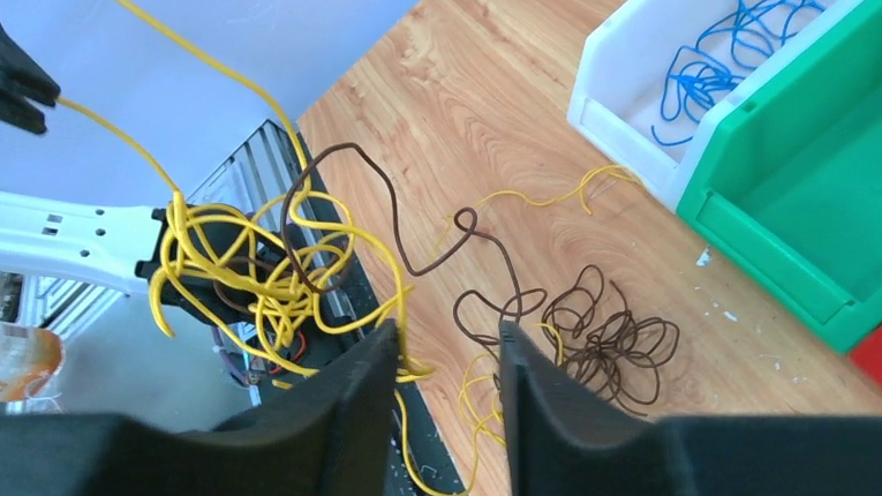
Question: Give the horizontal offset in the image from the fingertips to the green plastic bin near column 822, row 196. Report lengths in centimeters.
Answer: 22.3 centimeters to the right

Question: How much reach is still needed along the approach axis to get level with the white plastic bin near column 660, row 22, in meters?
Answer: 0.279 meters

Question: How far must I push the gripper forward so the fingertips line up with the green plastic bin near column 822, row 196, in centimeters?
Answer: 14.9 centimeters

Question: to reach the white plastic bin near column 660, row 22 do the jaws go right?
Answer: Yep

